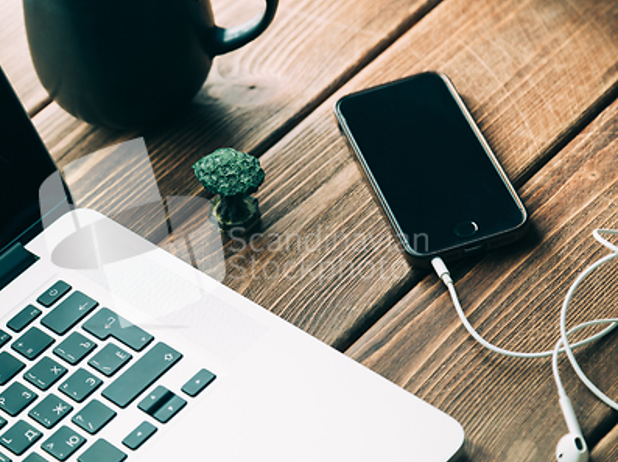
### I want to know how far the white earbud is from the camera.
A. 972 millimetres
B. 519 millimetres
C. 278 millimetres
B

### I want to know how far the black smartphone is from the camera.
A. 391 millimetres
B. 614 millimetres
B

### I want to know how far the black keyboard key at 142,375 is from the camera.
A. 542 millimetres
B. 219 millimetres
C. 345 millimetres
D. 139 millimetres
A

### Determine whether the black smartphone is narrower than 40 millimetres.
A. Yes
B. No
B

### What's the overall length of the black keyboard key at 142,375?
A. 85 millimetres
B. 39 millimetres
B

